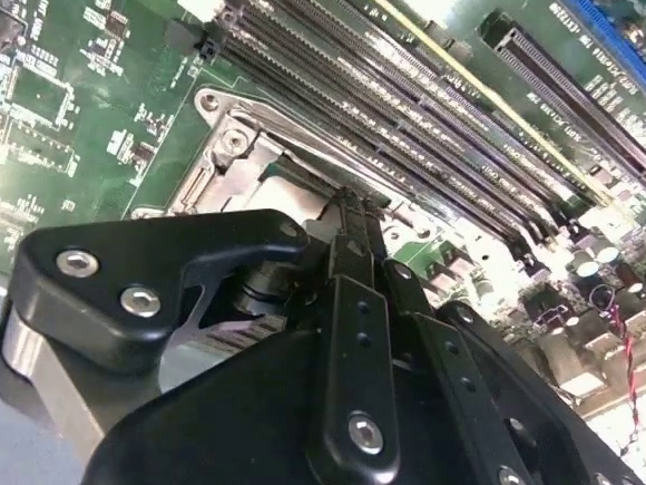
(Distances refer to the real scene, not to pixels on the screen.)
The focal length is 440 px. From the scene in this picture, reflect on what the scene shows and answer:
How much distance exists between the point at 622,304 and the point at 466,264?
79 mm

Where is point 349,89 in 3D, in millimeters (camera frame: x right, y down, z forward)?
(8, -48, 138)

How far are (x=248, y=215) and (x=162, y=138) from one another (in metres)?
0.062

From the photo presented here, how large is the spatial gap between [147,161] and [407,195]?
0.094 metres

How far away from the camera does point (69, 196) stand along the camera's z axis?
0.162 meters

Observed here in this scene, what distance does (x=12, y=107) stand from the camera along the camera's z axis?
0.140m

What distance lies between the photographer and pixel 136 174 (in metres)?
0.157

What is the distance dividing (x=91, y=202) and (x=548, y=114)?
0.165m

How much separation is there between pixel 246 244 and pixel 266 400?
3.8cm

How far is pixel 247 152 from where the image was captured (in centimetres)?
14.7

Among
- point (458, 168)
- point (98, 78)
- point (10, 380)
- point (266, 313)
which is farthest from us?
point (458, 168)

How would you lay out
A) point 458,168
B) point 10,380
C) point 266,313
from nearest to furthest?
point 10,380, point 266,313, point 458,168

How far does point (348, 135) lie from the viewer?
0.485 ft

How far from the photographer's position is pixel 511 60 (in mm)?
127

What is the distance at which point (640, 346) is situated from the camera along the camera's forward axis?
198mm

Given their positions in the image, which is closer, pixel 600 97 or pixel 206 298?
pixel 206 298

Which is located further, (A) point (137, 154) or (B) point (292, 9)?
(A) point (137, 154)

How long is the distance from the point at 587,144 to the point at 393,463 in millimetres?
140

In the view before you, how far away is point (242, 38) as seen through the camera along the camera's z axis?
0.126m

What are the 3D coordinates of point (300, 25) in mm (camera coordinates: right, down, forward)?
(-6, -62, 125)

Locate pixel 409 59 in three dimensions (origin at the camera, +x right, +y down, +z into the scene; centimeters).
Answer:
(2.6, -5.5, 13.2)

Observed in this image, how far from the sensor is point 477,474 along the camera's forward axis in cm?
6.4

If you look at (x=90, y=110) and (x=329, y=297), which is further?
(x=90, y=110)
